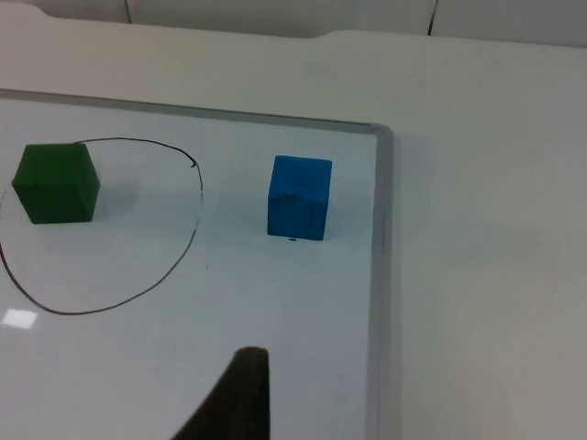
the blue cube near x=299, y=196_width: 0.048 meters
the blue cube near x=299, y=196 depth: 0.445 meters
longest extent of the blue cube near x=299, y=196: 0.071 meters
